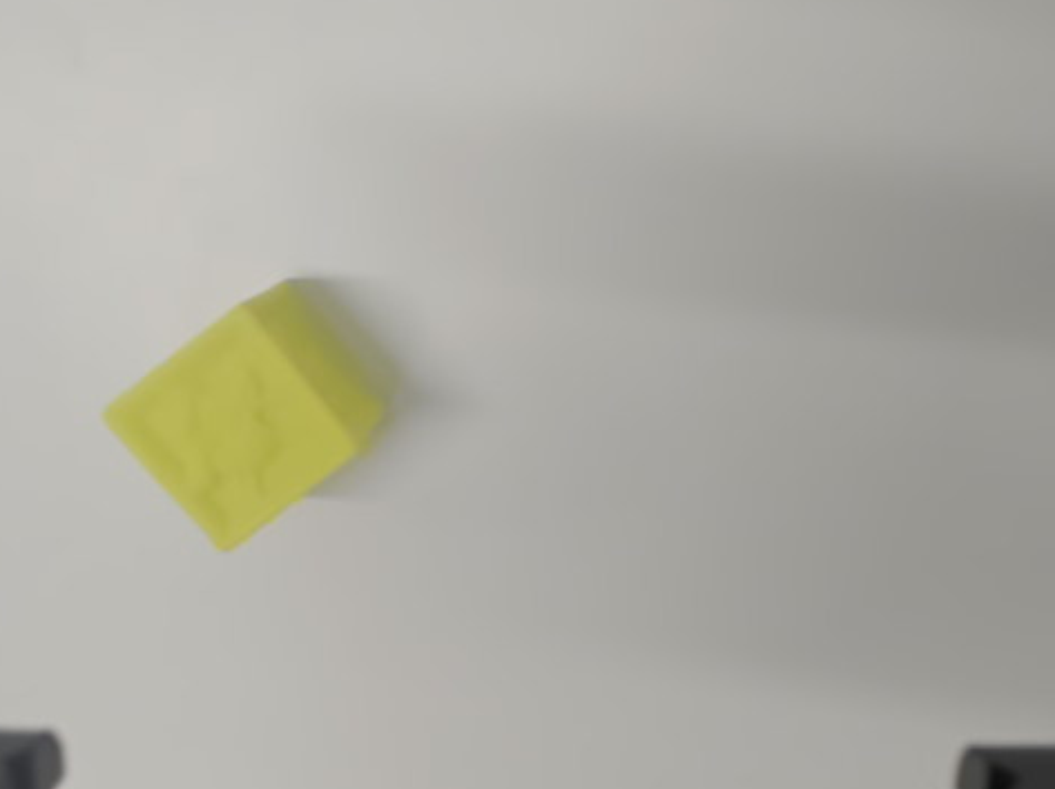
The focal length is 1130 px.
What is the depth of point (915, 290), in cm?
36.1
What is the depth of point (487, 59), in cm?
34.5
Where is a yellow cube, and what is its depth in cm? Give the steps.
Position in the image: (262, 404)
Edge pixels: (161, 483), (342, 346)
Size in pixels = sqrt((342 - 161)^2 + (483 - 346)^2) = 227 px
Physical size ≈ 7.1 cm
Depth = focal length * physical size / size in pixels = 1130 * 7.1 / 227 = 35.3 cm
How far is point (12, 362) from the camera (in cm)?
37.7
